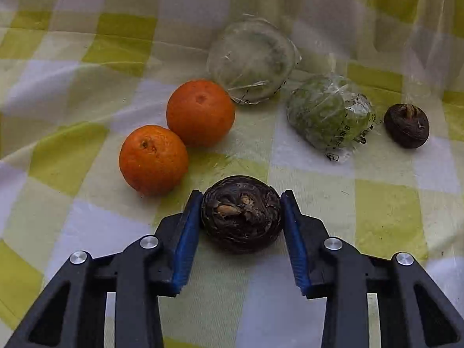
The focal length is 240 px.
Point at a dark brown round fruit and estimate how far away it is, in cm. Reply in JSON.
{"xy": [241, 218], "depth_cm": 9.8}
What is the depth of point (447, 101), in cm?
18.2
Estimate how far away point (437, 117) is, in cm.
17.8
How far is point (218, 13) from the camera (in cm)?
17.3
